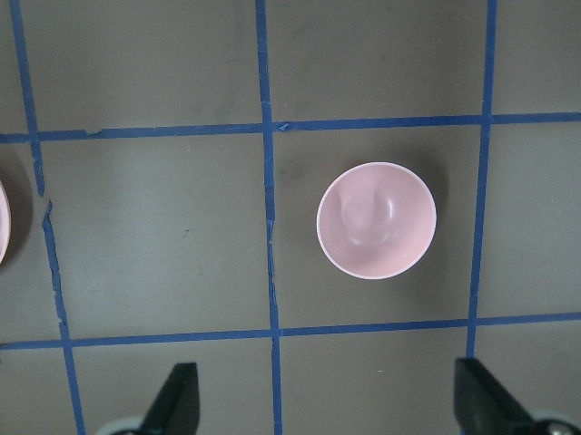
What does the bowl @ column 376, row 215 measure across (inches)? Digits only. 4.6
Give the depth of the bowl @ column 376, row 215 relative to the camera. Give it in inches. Digits only. 18.3
